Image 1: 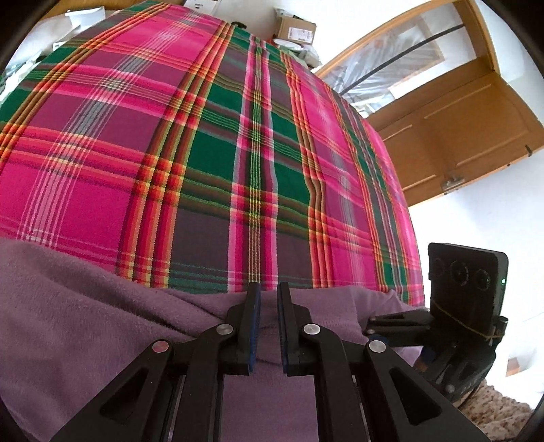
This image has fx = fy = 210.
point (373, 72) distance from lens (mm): 1144
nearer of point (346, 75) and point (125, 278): point (125, 278)
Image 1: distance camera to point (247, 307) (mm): 92
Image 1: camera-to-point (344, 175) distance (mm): 265
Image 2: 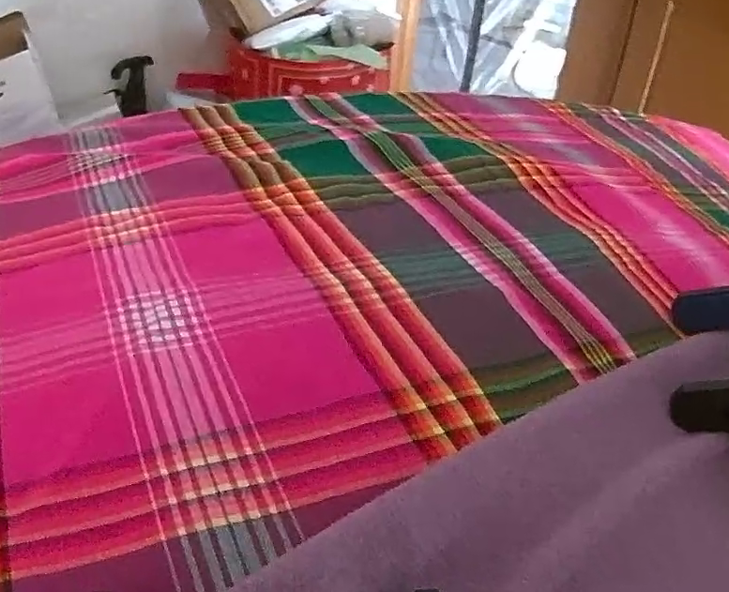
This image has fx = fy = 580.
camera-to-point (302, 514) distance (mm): 133
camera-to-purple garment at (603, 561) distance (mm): 129
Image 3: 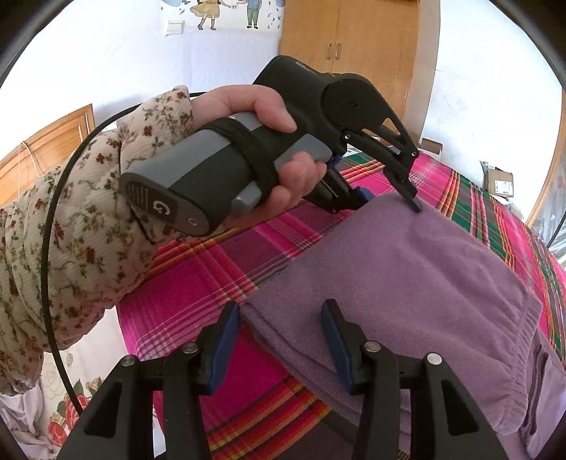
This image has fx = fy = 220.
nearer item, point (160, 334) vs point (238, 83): point (160, 334)
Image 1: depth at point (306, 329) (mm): 77
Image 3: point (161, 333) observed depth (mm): 108
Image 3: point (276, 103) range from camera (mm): 97
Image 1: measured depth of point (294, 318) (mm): 88
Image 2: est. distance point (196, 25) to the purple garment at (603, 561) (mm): 1192
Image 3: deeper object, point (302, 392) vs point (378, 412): point (302, 392)
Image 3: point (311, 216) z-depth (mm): 200
